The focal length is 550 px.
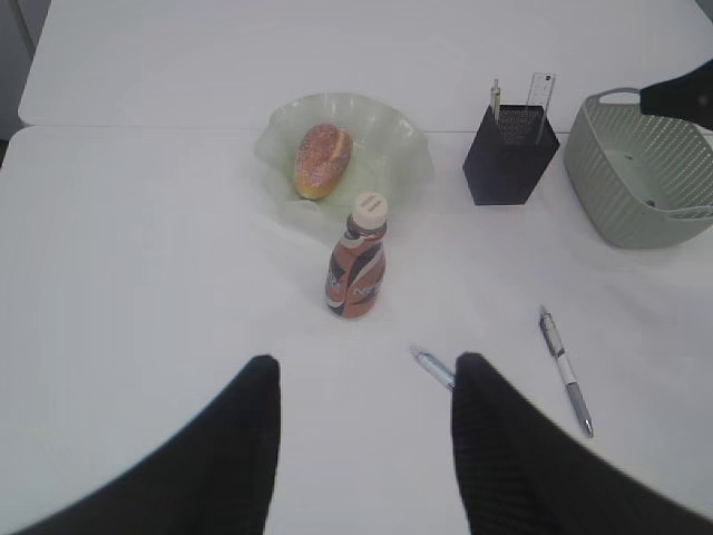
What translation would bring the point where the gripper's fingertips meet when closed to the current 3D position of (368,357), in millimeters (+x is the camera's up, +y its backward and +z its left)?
(-81, -455, -9)

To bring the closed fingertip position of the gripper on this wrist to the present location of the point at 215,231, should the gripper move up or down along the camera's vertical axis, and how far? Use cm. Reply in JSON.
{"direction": "up", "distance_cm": 5.3}

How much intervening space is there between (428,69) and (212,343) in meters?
0.56

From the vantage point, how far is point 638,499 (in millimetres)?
68

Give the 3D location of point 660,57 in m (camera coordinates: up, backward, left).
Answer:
(0.337, -0.971, -0.531)

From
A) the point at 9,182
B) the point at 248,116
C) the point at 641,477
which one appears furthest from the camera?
the point at 248,116

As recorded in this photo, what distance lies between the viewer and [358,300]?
0.56m

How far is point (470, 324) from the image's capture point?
614mm

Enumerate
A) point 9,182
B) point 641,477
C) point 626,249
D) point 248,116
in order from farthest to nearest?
point 248,116
point 626,249
point 9,182
point 641,477

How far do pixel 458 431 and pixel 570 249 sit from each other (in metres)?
0.63

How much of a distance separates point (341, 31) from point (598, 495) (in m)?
0.92

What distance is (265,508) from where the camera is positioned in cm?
10.4

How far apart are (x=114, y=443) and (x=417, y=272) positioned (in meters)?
0.36

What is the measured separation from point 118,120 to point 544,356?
0.60 meters

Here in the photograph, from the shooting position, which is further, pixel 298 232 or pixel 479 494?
pixel 298 232

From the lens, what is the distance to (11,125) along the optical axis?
4.808ft

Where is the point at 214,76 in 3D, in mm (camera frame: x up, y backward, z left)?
(251, -798, 207)

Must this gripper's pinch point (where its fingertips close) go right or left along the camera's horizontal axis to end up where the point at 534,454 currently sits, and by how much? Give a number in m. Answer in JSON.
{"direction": "right", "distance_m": 0.023}

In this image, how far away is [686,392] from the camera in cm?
59.8

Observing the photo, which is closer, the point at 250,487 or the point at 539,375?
the point at 250,487

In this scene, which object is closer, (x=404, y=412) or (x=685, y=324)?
(x=404, y=412)

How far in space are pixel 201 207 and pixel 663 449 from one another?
1.857 ft

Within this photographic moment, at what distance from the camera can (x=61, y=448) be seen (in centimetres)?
48.9

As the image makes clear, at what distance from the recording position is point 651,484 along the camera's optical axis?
1.760 feet

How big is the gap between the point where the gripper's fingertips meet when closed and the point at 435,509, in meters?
0.43

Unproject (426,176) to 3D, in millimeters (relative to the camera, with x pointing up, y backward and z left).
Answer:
(90, -672, -84)

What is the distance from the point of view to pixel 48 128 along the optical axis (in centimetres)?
70.2
